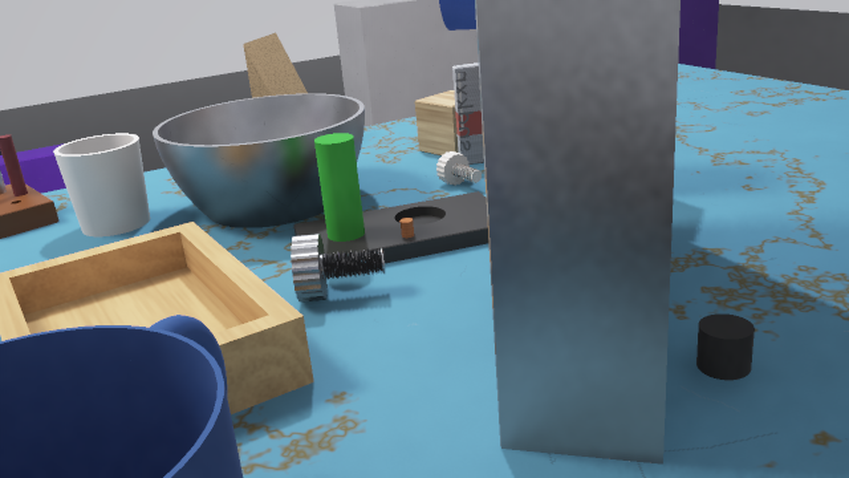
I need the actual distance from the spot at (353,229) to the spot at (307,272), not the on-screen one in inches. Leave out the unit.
2

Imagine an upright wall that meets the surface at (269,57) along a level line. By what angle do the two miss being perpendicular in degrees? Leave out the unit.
67

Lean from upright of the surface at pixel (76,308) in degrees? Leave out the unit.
90

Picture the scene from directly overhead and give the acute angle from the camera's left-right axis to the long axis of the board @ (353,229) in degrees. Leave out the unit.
16

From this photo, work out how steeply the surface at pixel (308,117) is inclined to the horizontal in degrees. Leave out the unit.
77

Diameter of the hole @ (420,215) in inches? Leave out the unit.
1

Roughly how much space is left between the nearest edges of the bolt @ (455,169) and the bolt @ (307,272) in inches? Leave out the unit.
5

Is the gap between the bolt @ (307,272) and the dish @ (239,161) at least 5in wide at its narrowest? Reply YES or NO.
NO

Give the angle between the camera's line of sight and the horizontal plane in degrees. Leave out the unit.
22

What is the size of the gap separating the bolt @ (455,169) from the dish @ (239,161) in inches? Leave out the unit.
2

